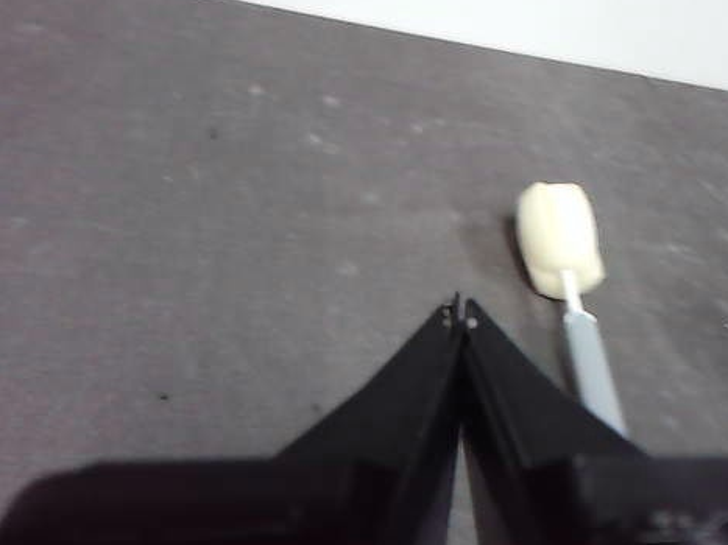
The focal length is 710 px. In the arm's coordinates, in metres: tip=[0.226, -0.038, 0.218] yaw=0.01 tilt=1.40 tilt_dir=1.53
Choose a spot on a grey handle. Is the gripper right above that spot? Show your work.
Grey handle: at (594, 382)
Going straight down, the gripper lands: below the image
Offset right in the image ≈ 0.131 m
Offset up in the image ≈ 0.188 m
Image right, in the arm's axes = (cos(yaw), sin(yaw)) = (cos(0.01), sin(0.01)) = (1.000, 0.010)
Image up, in the arm's axes = (-sin(yaw), cos(yaw)) = (-0.010, 1.000)
Move = offset right × image right + offset up × image up = 0.131 × (1.000, 0.010) + 0.188 × (-0.010, 1.000) = (0.129, 0.189) m
New position = tip + move = (0.226, -0.038) + (0.129, 0.189) = (0.355, 0.151) m
Distance to move = √(0.129² + 0.189²) = 0.229 m
Lined up (within 0.02 m)? 0.229 ≥ 0.02, so no
